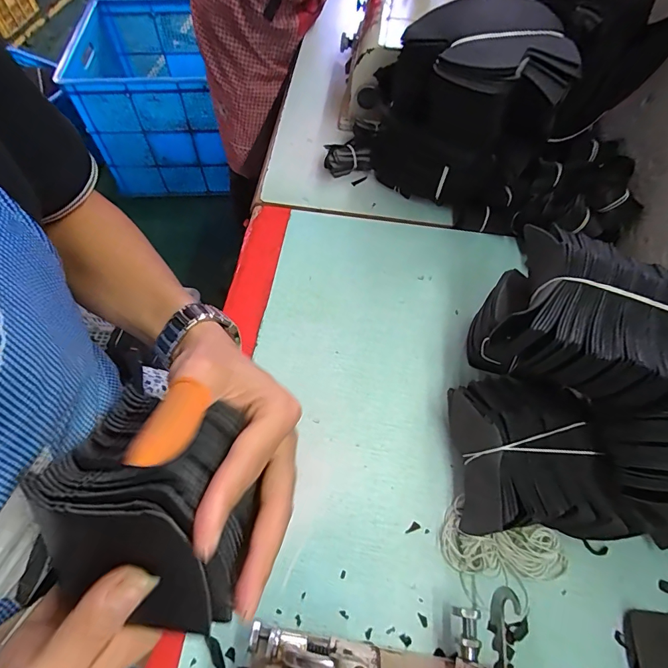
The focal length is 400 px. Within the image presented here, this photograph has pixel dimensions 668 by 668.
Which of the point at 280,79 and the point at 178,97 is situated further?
the point at 178,97

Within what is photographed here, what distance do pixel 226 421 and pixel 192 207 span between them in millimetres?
1694

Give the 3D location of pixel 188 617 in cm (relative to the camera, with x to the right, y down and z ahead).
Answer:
(-6.9, 13.2, 18.7)

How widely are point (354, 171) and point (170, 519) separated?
0.65m

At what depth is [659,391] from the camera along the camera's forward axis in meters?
0.35

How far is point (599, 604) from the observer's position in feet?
1.40

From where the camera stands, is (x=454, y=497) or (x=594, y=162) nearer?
(x=454, y=497)

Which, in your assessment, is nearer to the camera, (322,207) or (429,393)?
(429,393)

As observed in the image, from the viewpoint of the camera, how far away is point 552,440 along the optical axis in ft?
1.36

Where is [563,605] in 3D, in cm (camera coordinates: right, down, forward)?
(22.6, 26.9, 42.2)

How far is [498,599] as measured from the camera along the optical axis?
0.38 metres

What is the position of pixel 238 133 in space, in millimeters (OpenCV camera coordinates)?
(-248, -519, 1012)

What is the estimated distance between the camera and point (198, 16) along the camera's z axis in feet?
2.87

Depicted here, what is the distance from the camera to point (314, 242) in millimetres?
612

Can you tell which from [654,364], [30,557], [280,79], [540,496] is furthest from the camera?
[280,79]

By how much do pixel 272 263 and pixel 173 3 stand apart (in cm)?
182.1

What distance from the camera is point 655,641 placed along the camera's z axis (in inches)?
16.30

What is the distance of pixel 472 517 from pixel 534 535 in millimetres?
67

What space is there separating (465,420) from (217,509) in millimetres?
328

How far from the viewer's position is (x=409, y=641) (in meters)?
0.39

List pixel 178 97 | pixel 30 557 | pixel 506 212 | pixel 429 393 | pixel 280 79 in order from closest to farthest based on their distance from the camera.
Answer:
pixel 30 557, pixel 429 393, pixel 506 212, pixel 280 79, pixel 178 97

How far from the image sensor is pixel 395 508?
443 mm

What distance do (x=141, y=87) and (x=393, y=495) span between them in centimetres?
155.2
